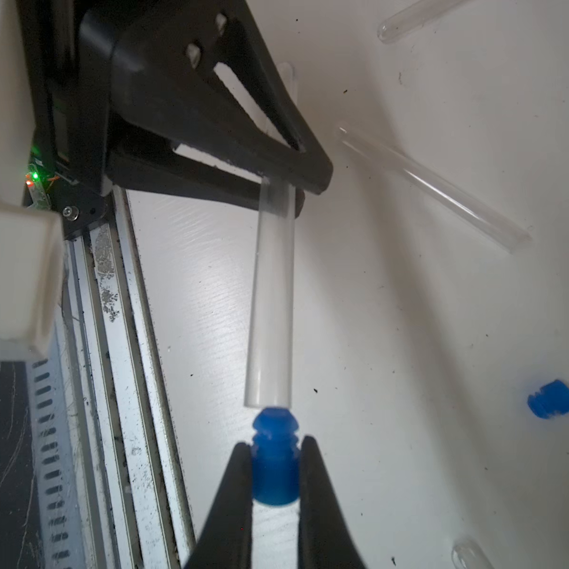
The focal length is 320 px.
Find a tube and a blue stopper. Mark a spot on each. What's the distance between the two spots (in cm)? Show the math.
Tube: at (472, 210), depth: about 22.1 cm
Blue stopper: at (276, 453), depth: about 8.5 cm
Offset in the image plane: about 16.6 cm
Depth offset = 22.1 - 8.5 = 13.6 cm
Total distance = sqrt(offset in the image plane^2 + depth offset^2) = sqrt(16.6^2 + 13.6^2) = 21.5 cm
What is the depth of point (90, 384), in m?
0.273
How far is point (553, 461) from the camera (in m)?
0.187
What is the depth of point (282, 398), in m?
0.097
